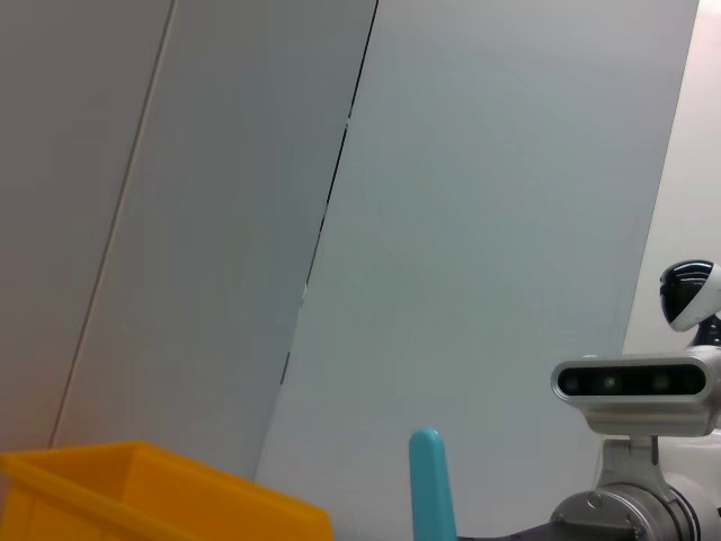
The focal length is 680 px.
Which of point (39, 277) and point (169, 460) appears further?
point (169, 460)

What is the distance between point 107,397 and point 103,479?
69 mm

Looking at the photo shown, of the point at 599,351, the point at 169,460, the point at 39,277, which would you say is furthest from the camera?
the point at 599,351

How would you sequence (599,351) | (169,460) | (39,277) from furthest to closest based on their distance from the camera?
(599,351) → (169,460) → (39,277)

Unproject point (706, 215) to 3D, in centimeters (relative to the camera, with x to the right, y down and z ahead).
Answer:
(105.1, -17.1, 205.8)

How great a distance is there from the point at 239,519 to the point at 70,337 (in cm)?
18.7

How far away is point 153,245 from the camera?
1.929ft

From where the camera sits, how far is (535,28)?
2.837 feet

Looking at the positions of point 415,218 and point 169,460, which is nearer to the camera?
point 169,460

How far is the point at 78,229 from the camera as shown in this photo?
0.503 m

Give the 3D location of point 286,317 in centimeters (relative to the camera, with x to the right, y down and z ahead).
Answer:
(-8.4, 5.6, 87.5)

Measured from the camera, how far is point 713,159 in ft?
6.499

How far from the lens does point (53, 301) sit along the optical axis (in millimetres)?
496

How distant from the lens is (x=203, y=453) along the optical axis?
0.749m

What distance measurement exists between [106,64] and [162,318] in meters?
0.228

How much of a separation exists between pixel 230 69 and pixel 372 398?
0.436 metres

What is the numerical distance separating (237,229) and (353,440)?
32.3 cm

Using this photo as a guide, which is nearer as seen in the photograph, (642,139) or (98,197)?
(98,197)

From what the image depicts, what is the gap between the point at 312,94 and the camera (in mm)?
811

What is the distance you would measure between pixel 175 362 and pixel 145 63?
276 millimetres

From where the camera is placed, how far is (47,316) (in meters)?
0.494

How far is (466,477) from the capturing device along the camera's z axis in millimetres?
822

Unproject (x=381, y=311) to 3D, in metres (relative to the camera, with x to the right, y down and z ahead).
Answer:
(0.037, 0.049, 0.875)
